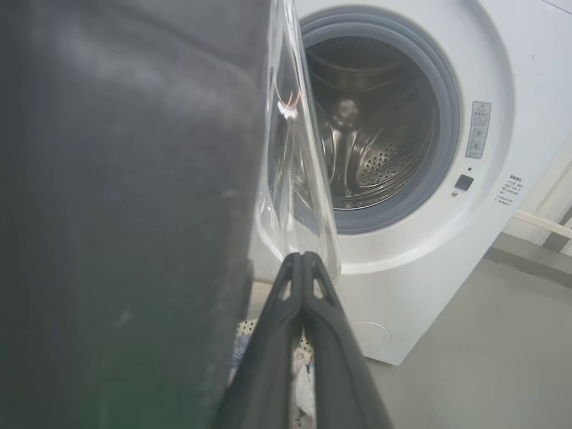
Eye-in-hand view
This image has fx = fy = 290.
From where the picture was taken, the spot at pixel (566,277) is about 1.221 metres away.
Taking depth into account, the spot at pixel (484,300) and the spot at pixel (456,234) are 0.711 metres apart.
Checking the spot at pixel (484,300) against the spot at pixel (456,234), the farther from the camera turns out to be the spot at pixel (484,300).
Between the spot at pixel (462,364) and the spot at pixel (410,49), the object deeper in the scene is the spot at pixel (462,364).
The estimated depth of the spot at pixel (409,207) from the camera is 0.491 metres.
From the lens, the spot at pixel (370,356) is about 0.650 metres away.
The distance of the spot at pixel (370,356) from the spot at pixel (409,207) is about 0.362 metres.
